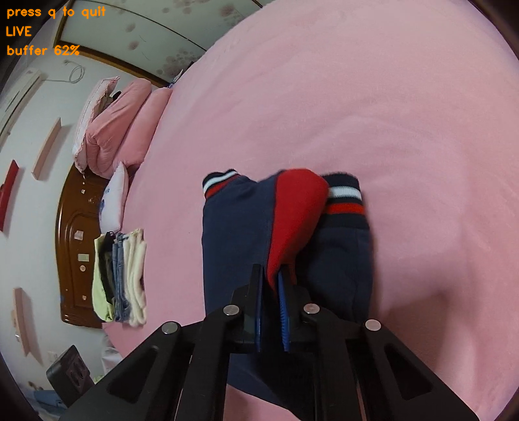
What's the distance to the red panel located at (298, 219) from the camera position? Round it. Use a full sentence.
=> In this image, the depth of the red panel located at (298, 219) is roughly 12 centimeters.
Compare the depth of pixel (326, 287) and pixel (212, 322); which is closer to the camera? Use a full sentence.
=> Weighing pixel (326, 287) against pixel (212, 322) for camera distance, the nearer is pixel (212, 322).
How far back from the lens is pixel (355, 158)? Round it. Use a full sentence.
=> From the viewpoint of this photo, pixel (355, 158) is 16 centimeters away.
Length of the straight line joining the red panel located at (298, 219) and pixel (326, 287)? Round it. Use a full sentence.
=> A string stretched from the red panel located at (298, 219) to pixel (326, 287) would measure 4 centimeters.
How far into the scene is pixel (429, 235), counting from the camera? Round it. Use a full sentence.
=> From where the picture was taken, pixel (429, 235) is about 11 centimeters away.
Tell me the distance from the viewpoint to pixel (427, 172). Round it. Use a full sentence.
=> In this image, the depth of pixel (427, 172) is roughly 11 centimeters.
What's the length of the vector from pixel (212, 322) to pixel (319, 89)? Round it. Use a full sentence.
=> A string stretched from pixel (212, 322) to pixel (319, 89) would measure 26 centimeters.
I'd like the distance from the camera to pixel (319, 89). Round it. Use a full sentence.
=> Seen from the camera, pixel (319, 89) lies at a depth of 21 centimeters.
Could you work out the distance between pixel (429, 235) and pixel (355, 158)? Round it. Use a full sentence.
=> The distance from pixel (429, 235) to pixel (355, 158) is 9 centimeters.
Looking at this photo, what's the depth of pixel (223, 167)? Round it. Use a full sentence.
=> The distance from the camera to pixel (223, 167) is 27 centimeters.
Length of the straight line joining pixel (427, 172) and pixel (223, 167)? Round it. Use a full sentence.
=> The real-world distance between pixel (427, 172) and pixel (223, 167) is approximately 25 centimeters.
